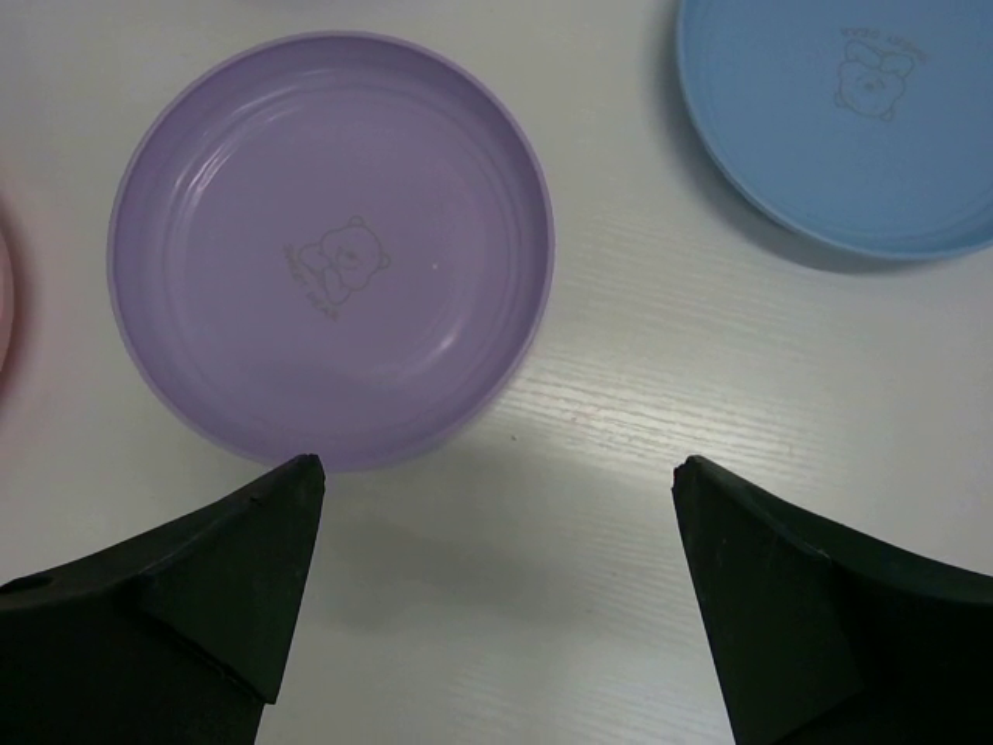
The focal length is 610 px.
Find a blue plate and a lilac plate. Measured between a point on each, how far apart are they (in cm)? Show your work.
Blue plate: pixel (843, 112), depth ≈ 29.0 cm
Lilac plate: pixel (332, 221), depth ≈ 29.3 cm
Offset in the image plane ≈ 25.1 cm
Depth offset = 29.3 - 29.0 = 0.3 cm
Distance = √(offset in the image plane² + depth offset²) = √(25.1² + 0.3²) = 25.1 cm
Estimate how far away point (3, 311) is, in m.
0.28
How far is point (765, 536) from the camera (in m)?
0.10
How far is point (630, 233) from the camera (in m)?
0.29
